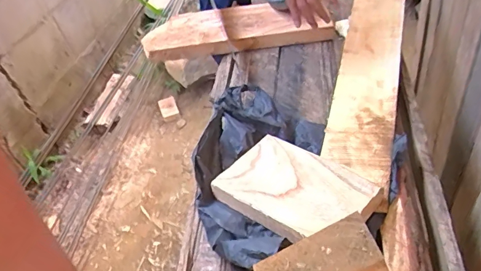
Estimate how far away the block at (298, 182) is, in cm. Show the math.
Opposite edges: (246, 152), (367, 219)
Real size: about 17.3 cm
Apparent size = sqrt((367 - 246)^2 + (219 - 152)^2) = 138 px
Focal length: about 420 px
Distance = focal length * real size / apparent size = 420 * 17.3 / 138 = 52.7 cm
